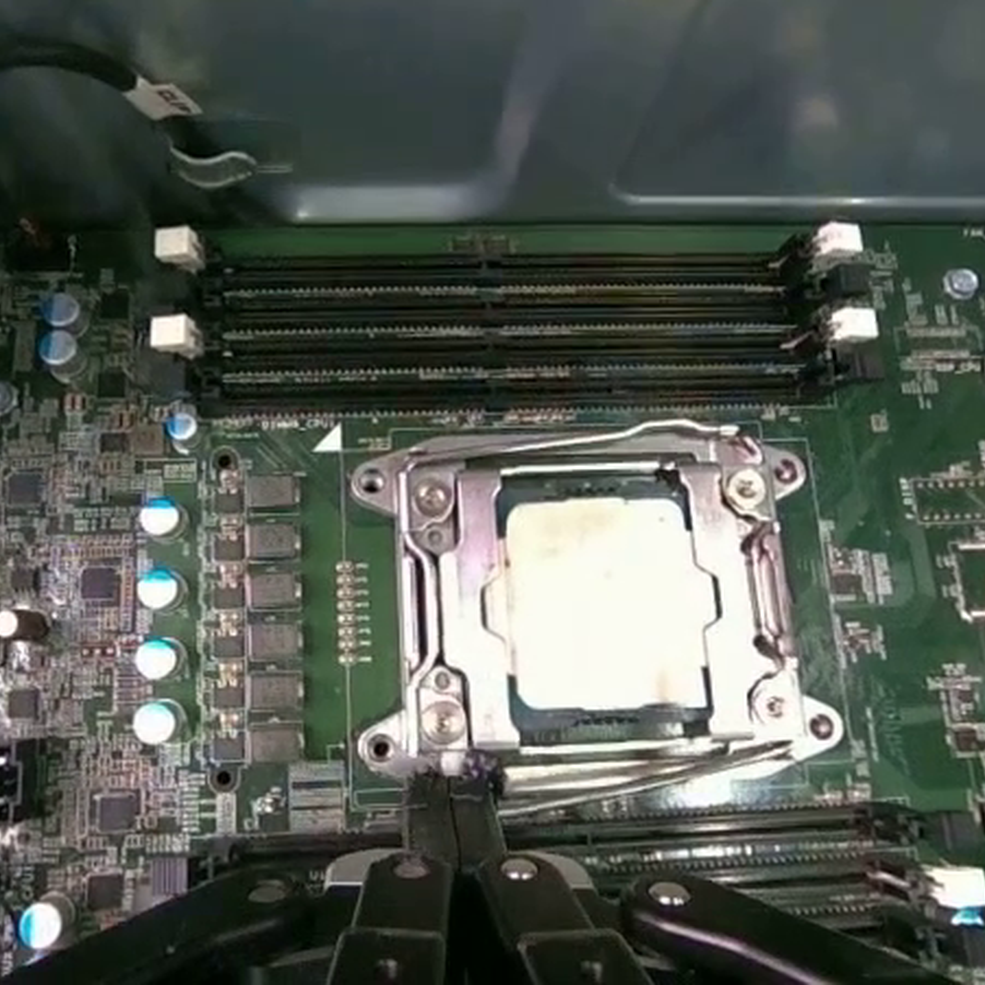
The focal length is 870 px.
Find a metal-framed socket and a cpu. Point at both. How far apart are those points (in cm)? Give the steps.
Metal-framed socket: at (431, 592), depth ≈ 18.4 cm
Cpu: at (608, 592), depth ≈ 18.3 cm
Gap in the image plane ≈ 3.7 cm
Depth gap = 18.4 − 18.3 = 0.1 cm
Straight-line distance = √(gap in the image plane² + depth gap²) = √(3.7² + 0.1²) = 3.7 cm
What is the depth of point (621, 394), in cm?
20.0
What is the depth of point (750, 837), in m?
0.18
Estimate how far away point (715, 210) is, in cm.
21.1
